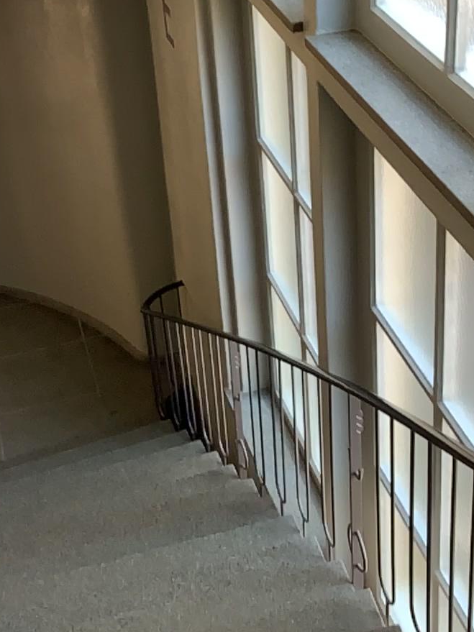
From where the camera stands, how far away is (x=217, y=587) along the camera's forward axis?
4504 mm

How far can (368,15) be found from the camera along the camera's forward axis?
387 cm

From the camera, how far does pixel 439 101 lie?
336 centimetres

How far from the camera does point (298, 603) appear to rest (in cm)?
424

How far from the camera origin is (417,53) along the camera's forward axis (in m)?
3.54

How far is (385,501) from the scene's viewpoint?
4.01m

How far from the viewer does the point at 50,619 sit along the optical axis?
440 cm

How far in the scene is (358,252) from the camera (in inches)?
179

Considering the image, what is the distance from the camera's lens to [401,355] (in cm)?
429
